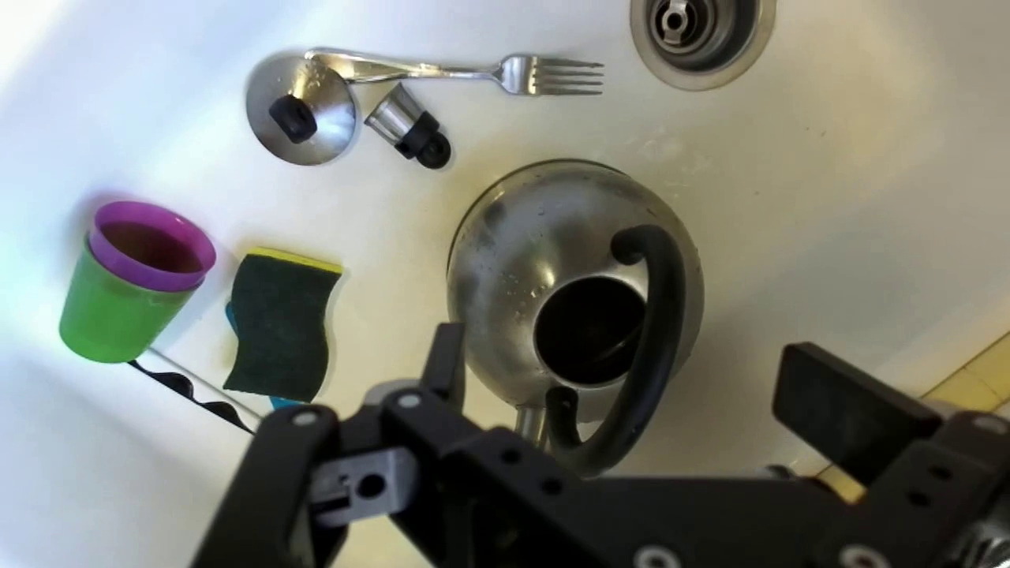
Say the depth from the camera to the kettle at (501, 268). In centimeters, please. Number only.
36.7
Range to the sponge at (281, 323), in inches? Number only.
17.7
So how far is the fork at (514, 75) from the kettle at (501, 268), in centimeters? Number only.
15.3
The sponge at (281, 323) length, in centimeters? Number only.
11.8
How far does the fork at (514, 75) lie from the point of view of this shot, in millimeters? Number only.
422
